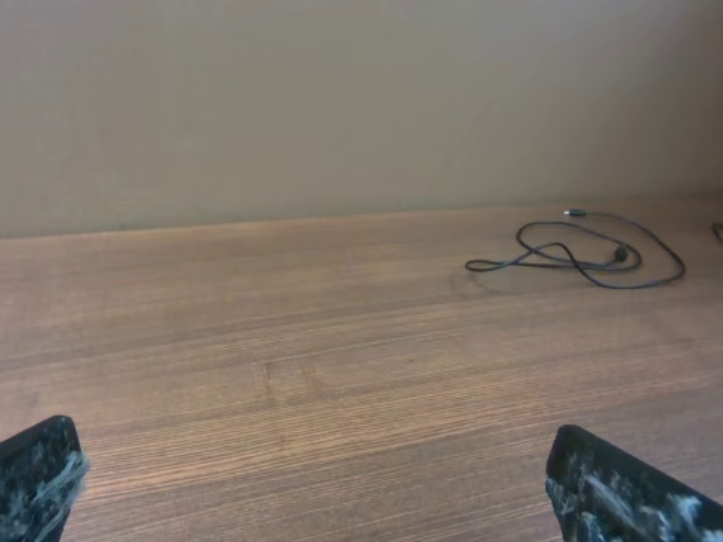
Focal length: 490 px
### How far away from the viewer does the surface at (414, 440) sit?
32.9 cm

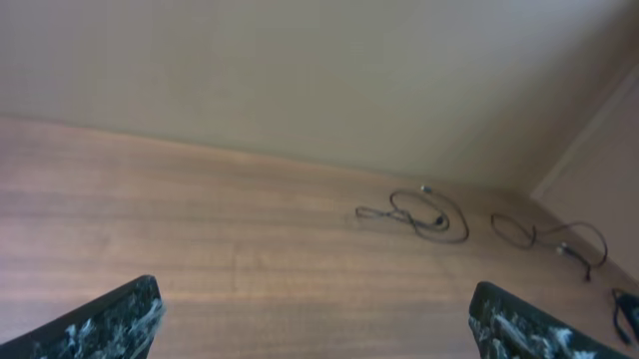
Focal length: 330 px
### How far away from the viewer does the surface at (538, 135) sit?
89.9 cm

